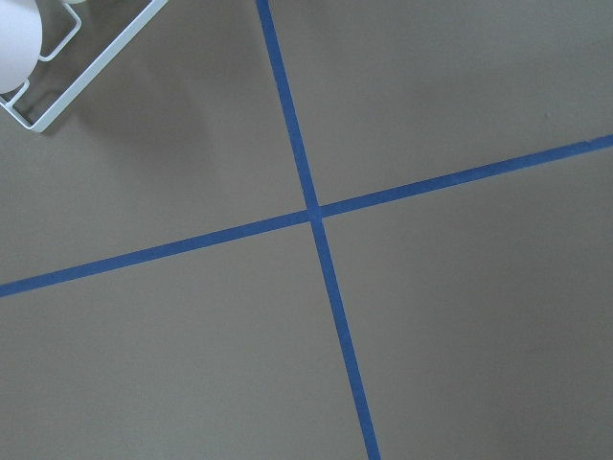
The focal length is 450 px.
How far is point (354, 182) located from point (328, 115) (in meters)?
0.058

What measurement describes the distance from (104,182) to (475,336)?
326mm

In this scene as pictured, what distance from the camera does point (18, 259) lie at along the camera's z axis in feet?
1.189

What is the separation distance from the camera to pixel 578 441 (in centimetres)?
36.2

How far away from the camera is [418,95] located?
0.360m

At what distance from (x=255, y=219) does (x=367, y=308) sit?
0.380 ft

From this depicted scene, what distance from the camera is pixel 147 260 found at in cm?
36.2

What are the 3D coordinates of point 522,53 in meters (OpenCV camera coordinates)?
(0.174, -0.145, 0.360)

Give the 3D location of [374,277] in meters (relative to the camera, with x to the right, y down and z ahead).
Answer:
(0.054, 0.036, 0.362)

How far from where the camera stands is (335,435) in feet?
1.190

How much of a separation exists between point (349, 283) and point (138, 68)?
0.800 ft

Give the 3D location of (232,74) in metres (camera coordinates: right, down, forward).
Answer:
(-0.060, -0.128, 0.361)

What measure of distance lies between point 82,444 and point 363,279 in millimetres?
266

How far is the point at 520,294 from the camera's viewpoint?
361 mm

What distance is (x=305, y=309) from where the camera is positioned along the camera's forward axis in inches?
14.25

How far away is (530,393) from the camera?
36.2cm

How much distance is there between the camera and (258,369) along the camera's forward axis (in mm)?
363

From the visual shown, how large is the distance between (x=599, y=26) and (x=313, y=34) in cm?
23.2
